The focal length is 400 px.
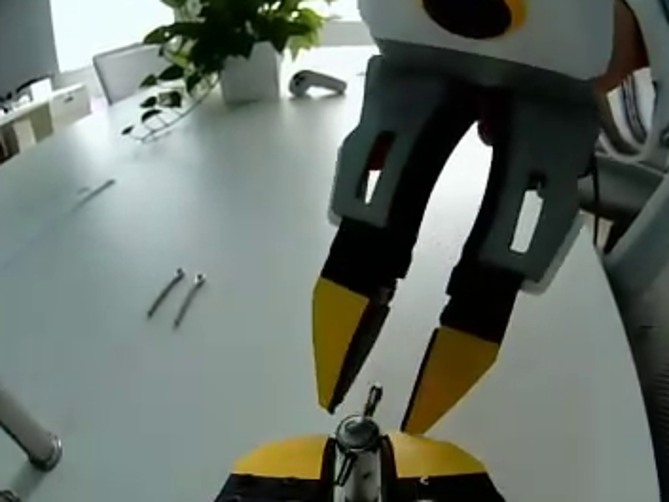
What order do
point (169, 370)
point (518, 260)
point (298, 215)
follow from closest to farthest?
point (518, 260) → point (169, 370) → point (298, 215)

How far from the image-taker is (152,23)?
2632 mm

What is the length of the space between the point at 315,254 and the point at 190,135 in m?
0.44

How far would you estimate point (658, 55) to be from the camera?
0.12 m

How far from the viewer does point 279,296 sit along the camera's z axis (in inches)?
10.62

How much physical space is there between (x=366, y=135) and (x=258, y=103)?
0.72 meters

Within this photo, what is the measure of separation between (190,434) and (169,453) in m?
0.01

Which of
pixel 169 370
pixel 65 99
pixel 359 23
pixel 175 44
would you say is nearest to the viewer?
pixel 169 370

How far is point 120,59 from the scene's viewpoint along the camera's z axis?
1338 millimetres

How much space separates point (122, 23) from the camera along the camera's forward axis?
8.854ft

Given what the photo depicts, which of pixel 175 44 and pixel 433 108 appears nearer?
pixel 433 108

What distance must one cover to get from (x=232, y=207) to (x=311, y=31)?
0.58 m

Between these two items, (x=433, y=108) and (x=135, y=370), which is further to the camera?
(x=135, y=370)

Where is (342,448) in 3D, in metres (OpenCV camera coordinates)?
(0.002, 0.061, 0.114)

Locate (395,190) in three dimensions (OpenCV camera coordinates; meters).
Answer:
(0.020, -0.020, 0.131)

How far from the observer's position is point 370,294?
13.2 centimetres

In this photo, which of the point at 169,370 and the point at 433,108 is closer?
the point at 433,108

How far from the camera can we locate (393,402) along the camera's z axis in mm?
193

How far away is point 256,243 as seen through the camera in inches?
12.87

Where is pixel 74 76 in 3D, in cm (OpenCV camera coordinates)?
(-258.3, -173.4, 310.8)

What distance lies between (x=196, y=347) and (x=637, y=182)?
1382mm

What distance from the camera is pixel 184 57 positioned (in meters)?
0.71
